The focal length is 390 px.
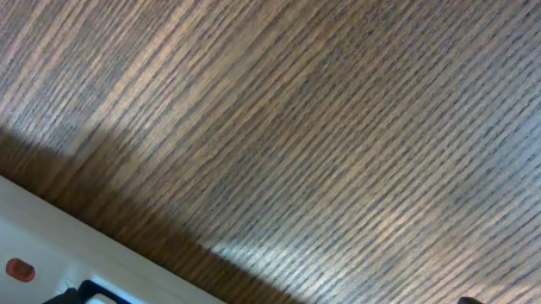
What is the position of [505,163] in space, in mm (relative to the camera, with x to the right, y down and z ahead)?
(62, 3, 102)

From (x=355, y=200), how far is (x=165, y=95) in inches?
2.39

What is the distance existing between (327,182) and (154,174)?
50 millimetres

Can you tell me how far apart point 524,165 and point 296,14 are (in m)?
0.072

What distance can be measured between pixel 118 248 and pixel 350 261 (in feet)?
0.227

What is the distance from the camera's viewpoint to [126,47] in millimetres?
106

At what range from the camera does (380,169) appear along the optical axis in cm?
10.6

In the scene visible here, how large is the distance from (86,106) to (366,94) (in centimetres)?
7.8

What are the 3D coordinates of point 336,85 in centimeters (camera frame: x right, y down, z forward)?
(1.7, -1.7, 10.3)

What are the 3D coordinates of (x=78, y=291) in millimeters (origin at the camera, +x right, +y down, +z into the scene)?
(-51, 37, 100)

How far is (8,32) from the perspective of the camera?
109mm

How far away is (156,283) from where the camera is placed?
0.109 metres

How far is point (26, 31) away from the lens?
10.8 centimetres

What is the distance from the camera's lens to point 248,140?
0.354ft

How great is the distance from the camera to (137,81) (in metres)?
0.108

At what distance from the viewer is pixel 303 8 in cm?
10.0

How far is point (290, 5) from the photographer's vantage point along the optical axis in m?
0.100

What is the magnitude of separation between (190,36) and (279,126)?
0.111 ft
